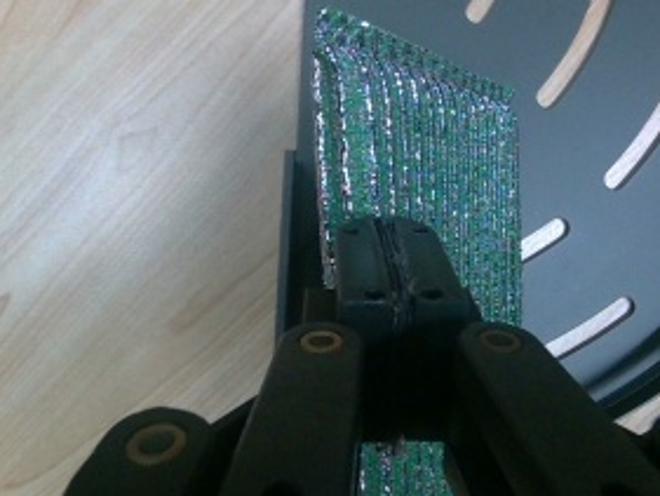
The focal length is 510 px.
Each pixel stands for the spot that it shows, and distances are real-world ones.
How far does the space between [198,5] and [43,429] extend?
17.0cm

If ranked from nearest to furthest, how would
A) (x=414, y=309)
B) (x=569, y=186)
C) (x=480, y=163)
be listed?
(x=414, y=309), (x=480, y=163), (x=569, y=186)

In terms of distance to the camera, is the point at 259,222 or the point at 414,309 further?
the point at 259,222

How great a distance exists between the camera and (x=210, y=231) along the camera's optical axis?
0.191 meters

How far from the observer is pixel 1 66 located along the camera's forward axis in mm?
186

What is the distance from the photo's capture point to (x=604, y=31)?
18.6cm

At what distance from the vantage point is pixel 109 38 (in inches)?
7.29

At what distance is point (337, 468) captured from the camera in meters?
0.052

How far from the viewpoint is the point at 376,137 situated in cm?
13.4

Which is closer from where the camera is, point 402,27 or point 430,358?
point 430,358

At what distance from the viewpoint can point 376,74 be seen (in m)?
0.136

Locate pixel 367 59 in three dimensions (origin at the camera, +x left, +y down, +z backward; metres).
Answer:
(-0.010, -0.050, -0.136)

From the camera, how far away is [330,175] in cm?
12.5

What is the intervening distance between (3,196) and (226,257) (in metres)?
0.086

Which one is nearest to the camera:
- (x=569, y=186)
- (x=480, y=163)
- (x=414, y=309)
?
(x=414, y=309)

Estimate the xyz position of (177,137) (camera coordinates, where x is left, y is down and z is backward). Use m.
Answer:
(0.056, -0.041, -0.188)

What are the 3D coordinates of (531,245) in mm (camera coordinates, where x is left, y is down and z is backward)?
(-76, -1, -192)

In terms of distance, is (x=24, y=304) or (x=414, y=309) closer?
(x=414, y=309)

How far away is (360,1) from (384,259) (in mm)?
126

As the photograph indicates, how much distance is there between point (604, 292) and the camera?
193 millimetres

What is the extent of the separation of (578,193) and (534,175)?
1.9 cm

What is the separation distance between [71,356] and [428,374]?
161 millimetres
